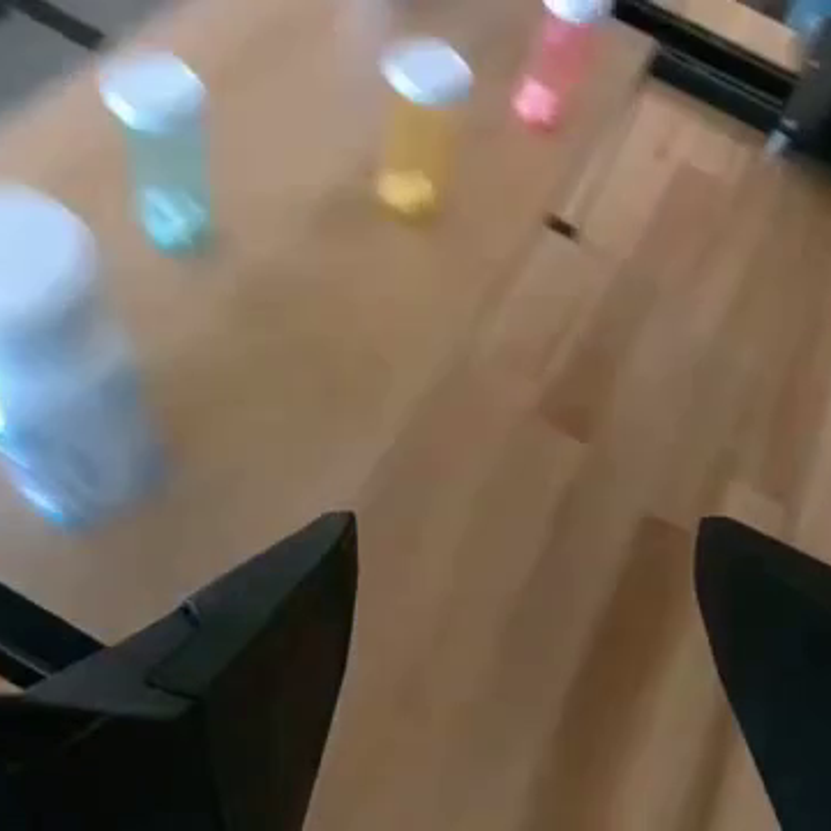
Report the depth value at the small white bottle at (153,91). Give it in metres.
around 0.220 metres
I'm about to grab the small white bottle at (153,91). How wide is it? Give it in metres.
around 0.024 metres
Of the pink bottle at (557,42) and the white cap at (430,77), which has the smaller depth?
the white cap
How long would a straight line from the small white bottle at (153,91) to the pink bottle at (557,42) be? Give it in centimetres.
around 16.8 centimetres
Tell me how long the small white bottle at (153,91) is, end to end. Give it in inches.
around 2.5 inches
